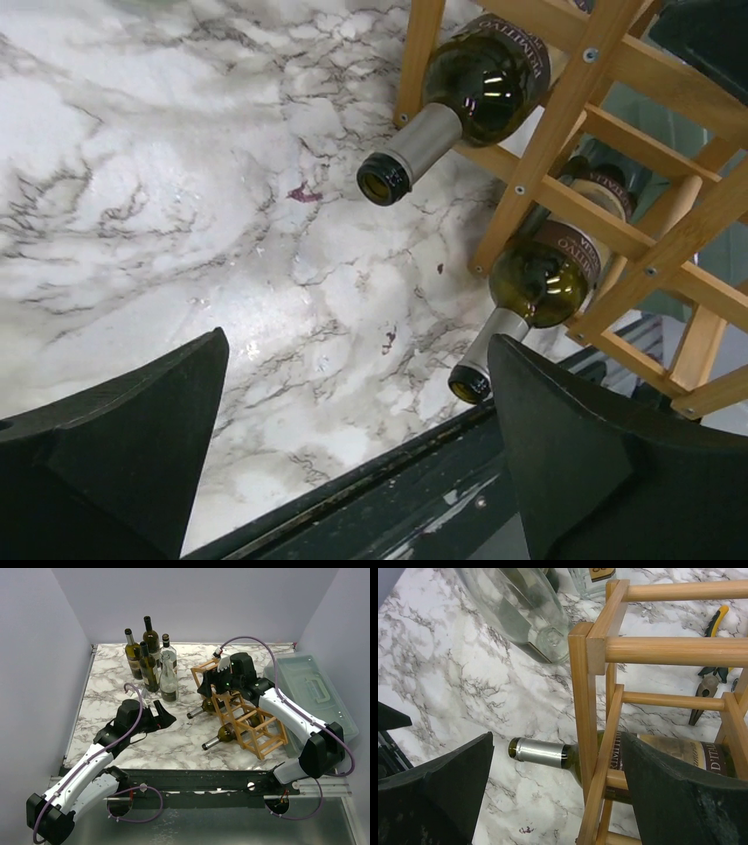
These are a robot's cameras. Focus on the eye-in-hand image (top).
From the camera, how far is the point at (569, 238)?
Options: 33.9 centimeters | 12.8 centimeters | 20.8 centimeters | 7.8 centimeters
33.9 centimeters
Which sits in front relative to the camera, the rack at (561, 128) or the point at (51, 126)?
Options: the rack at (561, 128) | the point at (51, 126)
the point at (51, 126)
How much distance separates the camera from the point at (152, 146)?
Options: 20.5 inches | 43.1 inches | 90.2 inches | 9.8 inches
9.8 inches
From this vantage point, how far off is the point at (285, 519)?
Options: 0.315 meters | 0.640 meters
0.315 meters
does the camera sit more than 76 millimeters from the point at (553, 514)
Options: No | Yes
Yes
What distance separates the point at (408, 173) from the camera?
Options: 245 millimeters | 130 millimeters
245 millimeters
